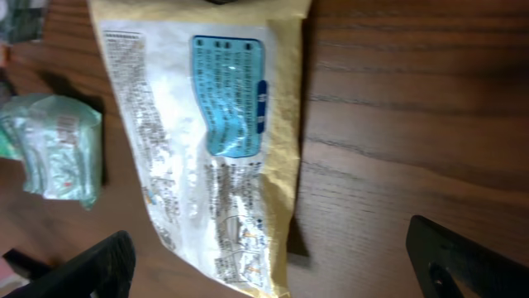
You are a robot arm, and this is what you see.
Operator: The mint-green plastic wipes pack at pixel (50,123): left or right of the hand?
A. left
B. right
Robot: A. left
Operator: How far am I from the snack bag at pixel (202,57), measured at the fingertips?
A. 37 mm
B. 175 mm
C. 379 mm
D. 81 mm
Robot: D. 81 mm
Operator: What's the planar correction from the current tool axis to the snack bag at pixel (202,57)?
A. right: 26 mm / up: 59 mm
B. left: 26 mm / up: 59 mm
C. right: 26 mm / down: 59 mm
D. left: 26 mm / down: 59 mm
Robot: B. left: 26 mm / up: 59 mm
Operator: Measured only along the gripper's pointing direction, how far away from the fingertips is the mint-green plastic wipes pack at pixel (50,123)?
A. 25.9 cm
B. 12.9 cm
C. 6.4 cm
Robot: B. 12.9 cm
